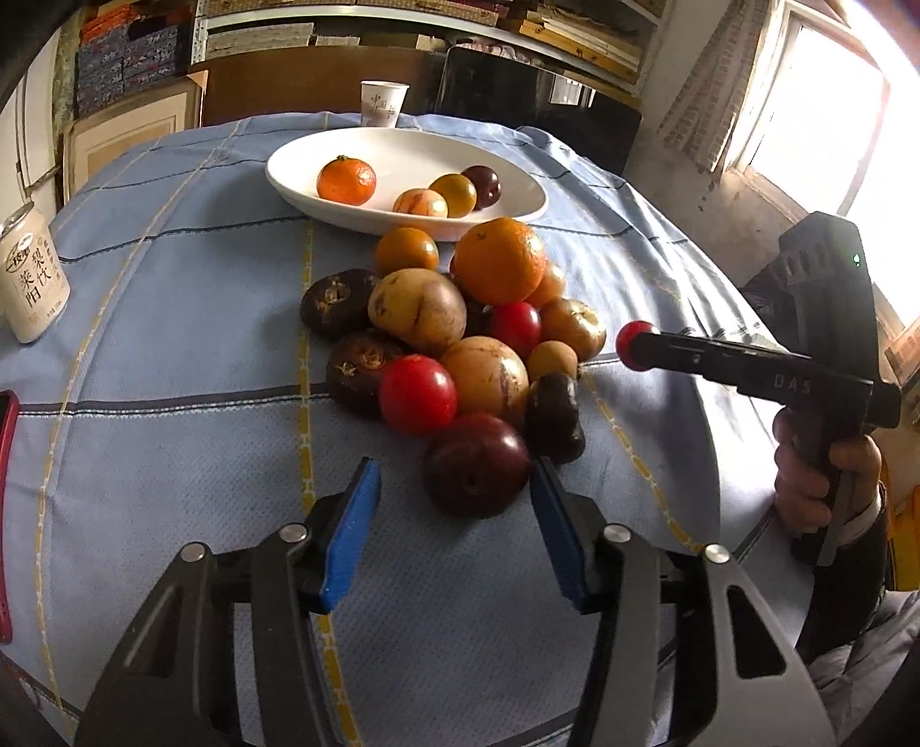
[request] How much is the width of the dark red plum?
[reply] ~3.9 centimeters
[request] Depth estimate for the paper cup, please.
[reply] ~39.5 centimeters
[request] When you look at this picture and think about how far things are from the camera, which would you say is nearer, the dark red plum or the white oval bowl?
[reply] The dark red plum
